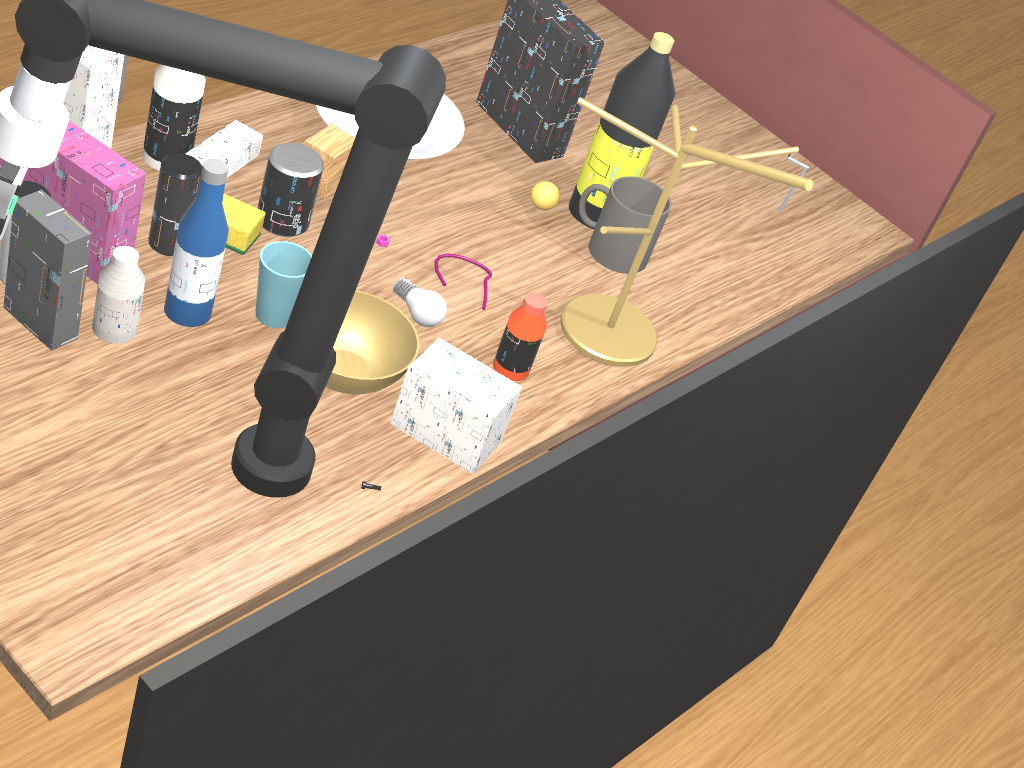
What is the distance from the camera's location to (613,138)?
2412 millimetres

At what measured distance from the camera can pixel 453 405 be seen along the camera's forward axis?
6.647 feet

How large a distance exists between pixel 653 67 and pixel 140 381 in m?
0.840

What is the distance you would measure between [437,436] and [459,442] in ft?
0.101

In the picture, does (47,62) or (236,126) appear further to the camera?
(236,126)

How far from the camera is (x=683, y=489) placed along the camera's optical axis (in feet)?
7.296

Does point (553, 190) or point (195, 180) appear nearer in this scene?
point (195, 180)

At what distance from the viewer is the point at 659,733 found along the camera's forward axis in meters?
3.065

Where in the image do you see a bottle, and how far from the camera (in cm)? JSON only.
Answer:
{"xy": [172, 114], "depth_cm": 226.9}

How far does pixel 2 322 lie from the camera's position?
6.690ft

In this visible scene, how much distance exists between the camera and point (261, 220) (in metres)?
2.261

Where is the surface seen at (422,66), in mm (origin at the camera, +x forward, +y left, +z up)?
(1617, 86, 304)

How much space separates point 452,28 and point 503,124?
2099 millimetres

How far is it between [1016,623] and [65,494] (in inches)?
90.60

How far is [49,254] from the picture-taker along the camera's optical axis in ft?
6.382

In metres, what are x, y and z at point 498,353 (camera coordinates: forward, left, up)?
(2.208, 0.018, 0.040)

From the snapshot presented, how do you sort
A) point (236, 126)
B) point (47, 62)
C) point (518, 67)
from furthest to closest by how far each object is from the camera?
point (518, 67) > point (236, 126) > point (47, 62)

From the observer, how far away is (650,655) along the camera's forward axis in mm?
2665
